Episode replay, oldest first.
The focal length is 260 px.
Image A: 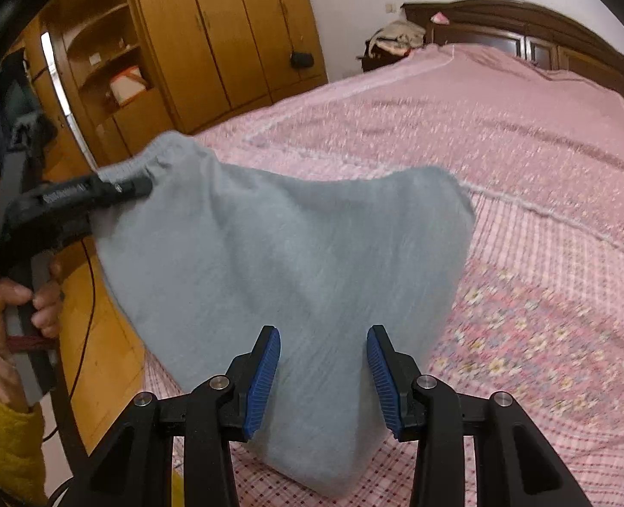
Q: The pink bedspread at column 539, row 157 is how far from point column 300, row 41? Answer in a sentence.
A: A string stretched from point column 300, row 41 to the pink bedspread at column 539, row 157 would measure 2416 millimeters.
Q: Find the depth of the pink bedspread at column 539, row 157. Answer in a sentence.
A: Looking through the camera, the pink bedspread at column 539, row 157 is about 198 millimeters away.
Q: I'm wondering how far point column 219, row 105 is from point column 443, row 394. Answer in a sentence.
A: Taking depth into account, point column 443, row 394 and point column 219, row 105 are 1992 millimeters apart.
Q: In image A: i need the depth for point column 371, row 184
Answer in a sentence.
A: Point column 371, row 184 sits 172 millimeters from the camera.
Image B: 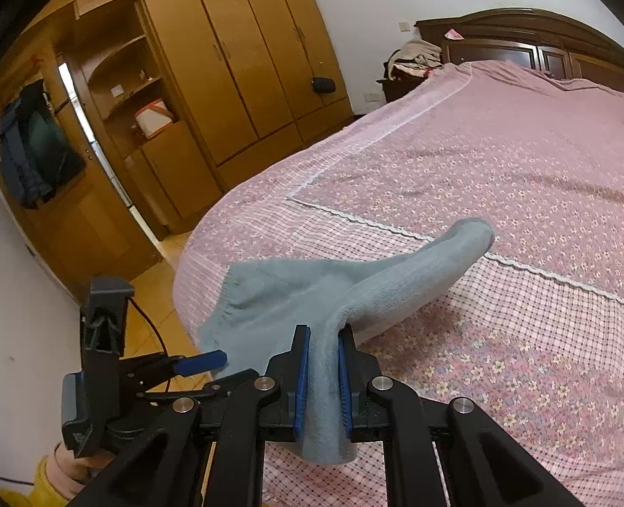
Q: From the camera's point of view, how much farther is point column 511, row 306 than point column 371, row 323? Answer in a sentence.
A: How much farther point column 511, row 306 is than point column 371, row 323 from the camera: 55 millimeters.
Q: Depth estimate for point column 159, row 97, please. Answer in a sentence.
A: The distance from the camera to point column 159, row 97 is 1325 millimeters.
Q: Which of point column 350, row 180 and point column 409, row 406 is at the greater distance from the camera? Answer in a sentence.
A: Comparing point column 409, row 406 and point column 350, row 180, the more distant object is point column 350, row 180.
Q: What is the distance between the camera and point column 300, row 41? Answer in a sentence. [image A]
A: In camera coordinates, point column 300, row 41 has a depth of 1784 millimeters.
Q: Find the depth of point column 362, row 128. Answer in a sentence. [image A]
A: Looking through the camera, point column 362, row 128 is about 326 millimeters away.
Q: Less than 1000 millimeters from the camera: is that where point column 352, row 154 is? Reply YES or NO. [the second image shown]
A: YES
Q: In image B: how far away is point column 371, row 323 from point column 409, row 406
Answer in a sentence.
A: A straight line from point column 409, row 406 to point column 371, row 323 would be 58 millimeters long.
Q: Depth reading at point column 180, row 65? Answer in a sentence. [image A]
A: Relative to the camera, point column 180, row 65 sits at a depth of 1209 millimeters.
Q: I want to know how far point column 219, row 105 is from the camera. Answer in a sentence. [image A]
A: In camera coordinates, point column 219, row 105 has a depth of 1576 millimeters.
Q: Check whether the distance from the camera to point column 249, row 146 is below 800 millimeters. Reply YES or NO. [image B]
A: NO
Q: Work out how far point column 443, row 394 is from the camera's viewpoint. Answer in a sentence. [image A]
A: The depth of point column 443, row 394 is 64 millimeters.
